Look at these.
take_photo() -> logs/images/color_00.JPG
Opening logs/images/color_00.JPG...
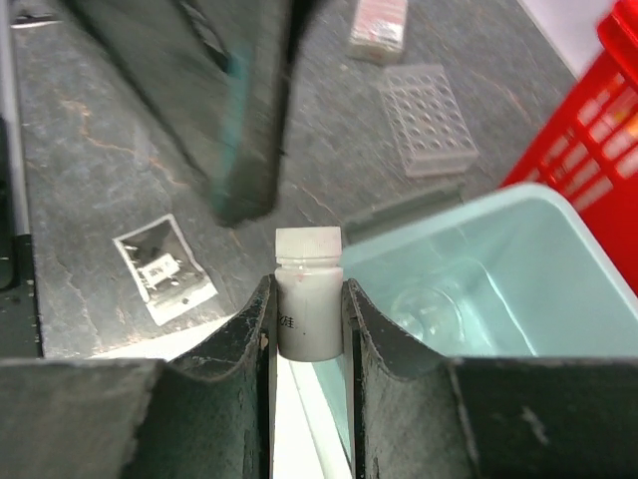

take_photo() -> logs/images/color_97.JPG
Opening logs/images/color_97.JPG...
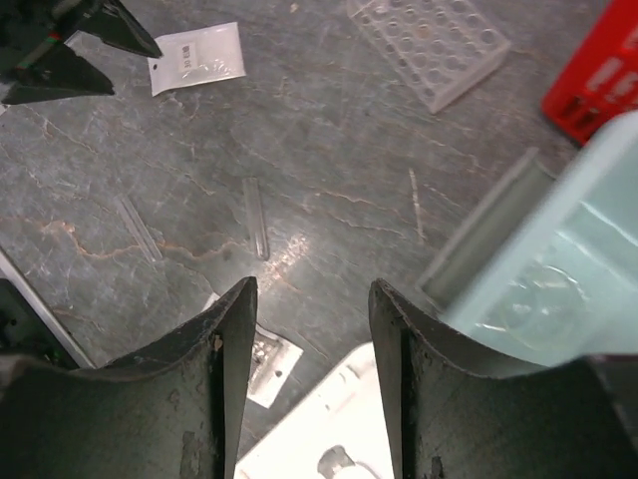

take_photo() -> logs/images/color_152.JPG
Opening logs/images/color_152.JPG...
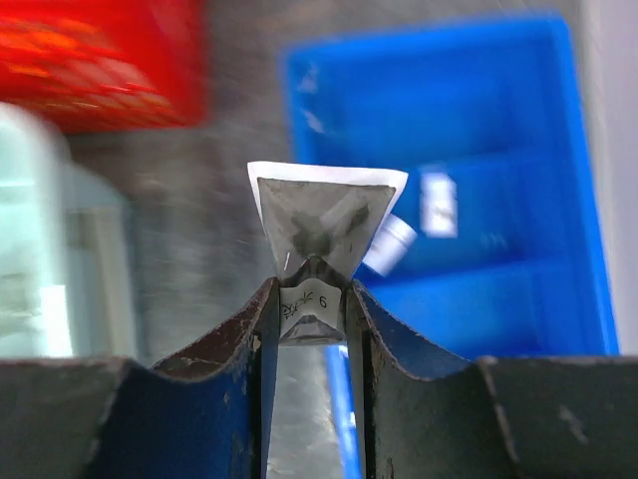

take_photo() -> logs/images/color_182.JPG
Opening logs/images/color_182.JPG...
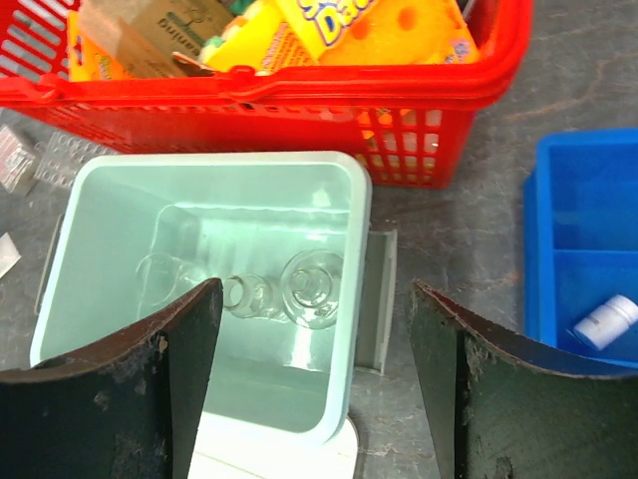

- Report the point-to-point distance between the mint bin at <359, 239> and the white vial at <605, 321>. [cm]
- 22.0cm
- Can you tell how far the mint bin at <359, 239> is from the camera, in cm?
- 27.5cm
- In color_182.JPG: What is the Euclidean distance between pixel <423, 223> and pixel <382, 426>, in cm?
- 20.7cm
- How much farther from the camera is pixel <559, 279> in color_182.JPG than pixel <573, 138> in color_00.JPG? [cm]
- 6.5cm
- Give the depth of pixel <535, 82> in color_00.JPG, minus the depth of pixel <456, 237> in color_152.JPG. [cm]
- 19.8cm
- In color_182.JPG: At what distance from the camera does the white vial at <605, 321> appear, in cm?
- 31.6cm
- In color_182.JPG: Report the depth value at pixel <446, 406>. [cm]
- 10.5cm
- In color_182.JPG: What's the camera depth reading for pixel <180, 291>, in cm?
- 47.3cm
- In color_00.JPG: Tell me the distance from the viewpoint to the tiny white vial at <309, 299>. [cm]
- 13.0cm
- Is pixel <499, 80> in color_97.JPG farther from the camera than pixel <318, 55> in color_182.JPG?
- yes
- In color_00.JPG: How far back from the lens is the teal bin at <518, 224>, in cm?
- 30.0cm
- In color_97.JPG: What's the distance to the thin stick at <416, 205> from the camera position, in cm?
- 34.9cm
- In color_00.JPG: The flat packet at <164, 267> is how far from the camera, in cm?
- 36.6cm
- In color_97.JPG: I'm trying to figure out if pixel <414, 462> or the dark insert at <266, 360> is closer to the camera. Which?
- pixel <414, 462>
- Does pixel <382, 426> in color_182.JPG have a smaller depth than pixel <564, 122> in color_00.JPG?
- no
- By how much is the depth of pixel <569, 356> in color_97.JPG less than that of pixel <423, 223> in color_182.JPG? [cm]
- 9.3cm
